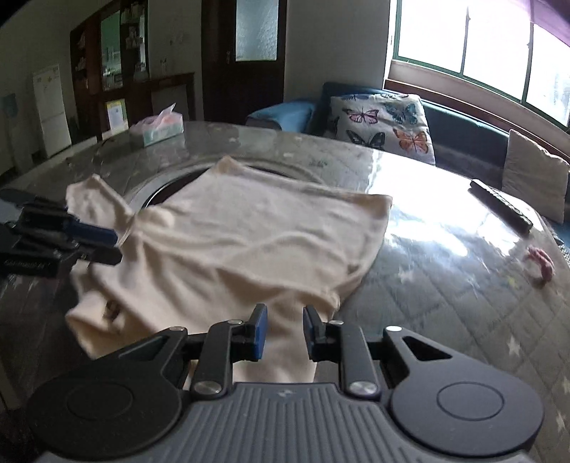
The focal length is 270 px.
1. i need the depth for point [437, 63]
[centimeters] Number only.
174.5
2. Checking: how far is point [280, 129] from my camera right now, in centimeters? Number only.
127.4
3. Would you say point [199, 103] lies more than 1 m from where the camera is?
Yes.
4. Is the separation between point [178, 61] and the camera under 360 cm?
Yes.
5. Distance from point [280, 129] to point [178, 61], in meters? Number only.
1.801
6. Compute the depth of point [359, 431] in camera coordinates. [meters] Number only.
0.044
